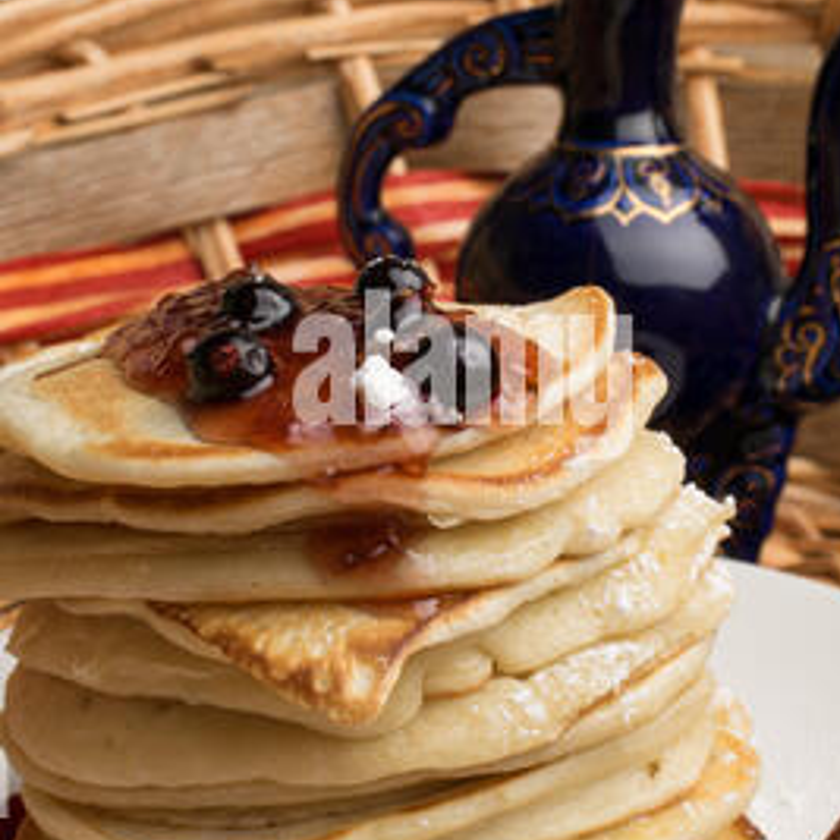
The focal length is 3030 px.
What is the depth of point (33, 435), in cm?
43.2
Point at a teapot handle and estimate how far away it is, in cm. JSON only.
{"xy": [435, 117], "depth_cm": 64.6}
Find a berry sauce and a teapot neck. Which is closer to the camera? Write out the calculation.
Berry sauce: at (275, 350), depth ≈ 44.0 cm
Teapot neck: at (624, 20), depth ≈ 60.7 cm
Depths: 44.0 < 60.7
Closer to the camera: berry sauce
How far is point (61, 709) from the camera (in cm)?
45.4
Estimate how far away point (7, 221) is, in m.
0.665
